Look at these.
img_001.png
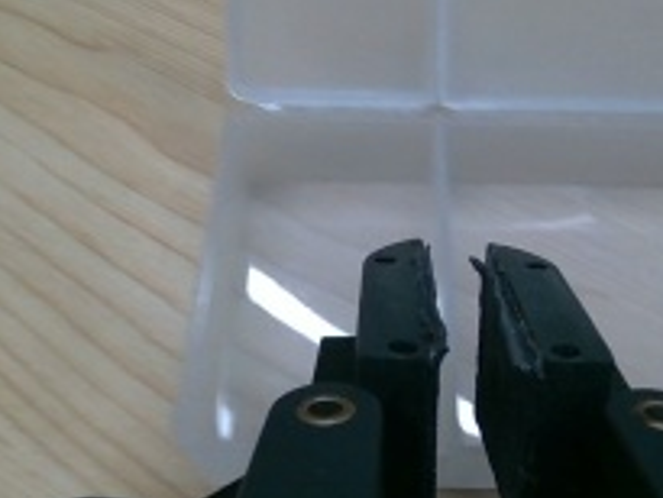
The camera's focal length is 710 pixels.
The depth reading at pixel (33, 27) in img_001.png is 192 mm.
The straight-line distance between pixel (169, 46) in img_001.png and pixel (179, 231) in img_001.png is 59 mm.
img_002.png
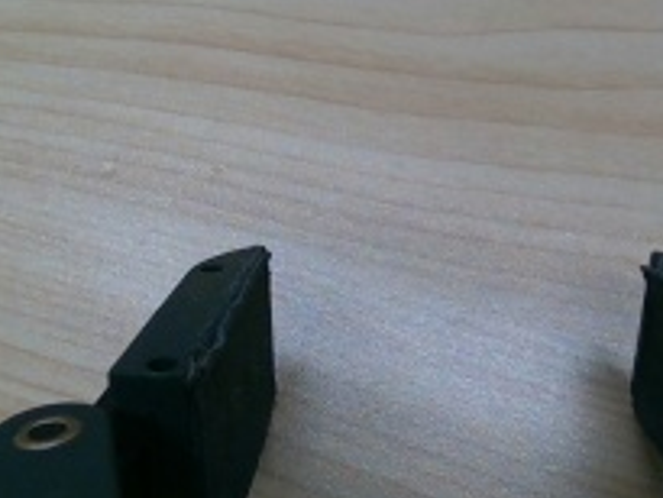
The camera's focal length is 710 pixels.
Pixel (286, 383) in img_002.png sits 110 mm from the camera.
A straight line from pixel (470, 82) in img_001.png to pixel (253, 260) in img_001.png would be 64 mm long.
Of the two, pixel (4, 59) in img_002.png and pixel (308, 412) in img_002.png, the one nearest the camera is pixel (308, 412) in img_002.png.
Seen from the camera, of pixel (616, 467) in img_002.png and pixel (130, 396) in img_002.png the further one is pixel (616, 467) in img_002.png.
